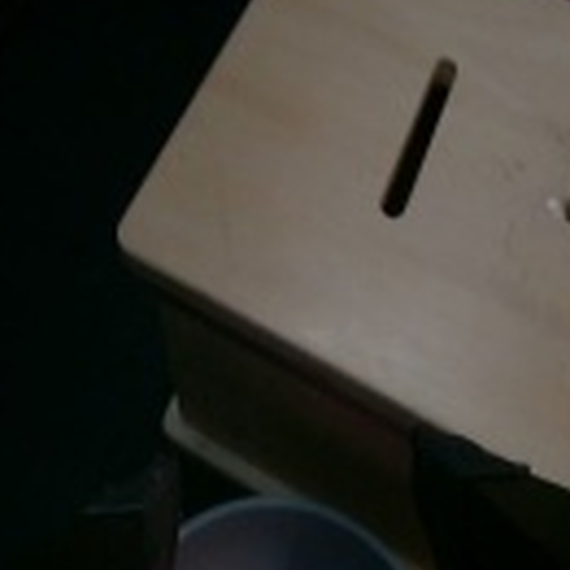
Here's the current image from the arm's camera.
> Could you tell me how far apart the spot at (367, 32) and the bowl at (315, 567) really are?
It's about 17cm.
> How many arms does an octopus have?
An octopus has eight arms.
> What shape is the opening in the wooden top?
It is a long, narrow slot with rounded ends.
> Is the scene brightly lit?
No, it's quite dark.
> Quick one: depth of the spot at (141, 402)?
I'd estimate 36cm.
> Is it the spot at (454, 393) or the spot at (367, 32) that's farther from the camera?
The spot at (367, 32) is the farther one.
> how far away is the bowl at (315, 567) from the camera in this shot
Roughly 27cm.
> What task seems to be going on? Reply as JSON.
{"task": "unclear, perhaps moving the gripper near a slotted wooden object"}
